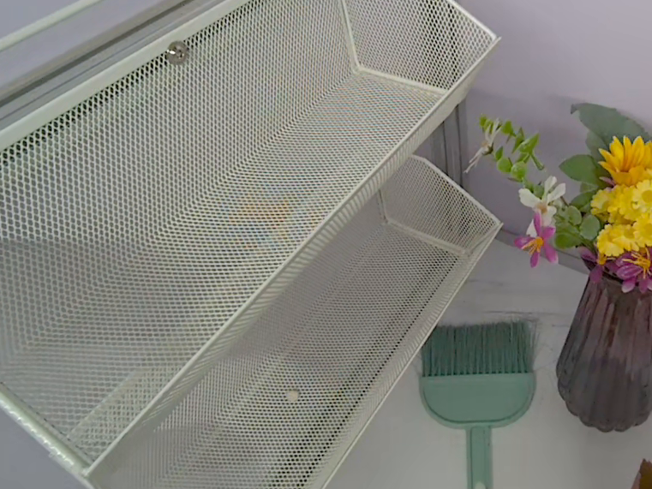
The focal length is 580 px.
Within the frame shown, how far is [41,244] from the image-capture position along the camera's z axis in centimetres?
34.9

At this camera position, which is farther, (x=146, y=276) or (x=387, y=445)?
(x=387, y=445)

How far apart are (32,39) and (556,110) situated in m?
0.472

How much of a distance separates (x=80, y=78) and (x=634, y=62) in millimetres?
453

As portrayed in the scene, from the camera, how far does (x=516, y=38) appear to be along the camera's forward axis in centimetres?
57.3

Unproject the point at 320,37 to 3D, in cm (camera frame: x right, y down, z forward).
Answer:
(-0.1, -15.0, 45.1)

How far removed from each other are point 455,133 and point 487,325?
0.742ft

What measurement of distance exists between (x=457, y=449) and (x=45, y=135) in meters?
0.429

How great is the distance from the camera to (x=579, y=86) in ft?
1.811

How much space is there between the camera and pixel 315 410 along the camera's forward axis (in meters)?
0.489

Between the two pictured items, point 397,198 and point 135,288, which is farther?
point 397,198

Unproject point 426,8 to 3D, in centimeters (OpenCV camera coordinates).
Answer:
(7.2, -15.8, 40.0)

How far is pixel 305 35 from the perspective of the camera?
17.38 inches

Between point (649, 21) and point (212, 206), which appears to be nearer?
point (212, 206)

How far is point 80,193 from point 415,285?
296 mm

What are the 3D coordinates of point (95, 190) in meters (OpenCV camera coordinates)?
(-0.123, -0.030, 0.362)

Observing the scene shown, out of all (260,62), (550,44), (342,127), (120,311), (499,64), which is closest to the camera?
(120,311)

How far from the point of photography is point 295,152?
0.441 meters

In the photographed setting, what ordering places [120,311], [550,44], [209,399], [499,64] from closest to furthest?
1. [120,311]
2. [209,399]
3. [550,44]
4. [499,64]

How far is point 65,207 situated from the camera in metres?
0.353

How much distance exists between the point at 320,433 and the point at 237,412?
7.5cm

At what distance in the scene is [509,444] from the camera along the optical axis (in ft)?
1.809

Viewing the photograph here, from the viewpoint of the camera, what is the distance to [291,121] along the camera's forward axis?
1.490 feet
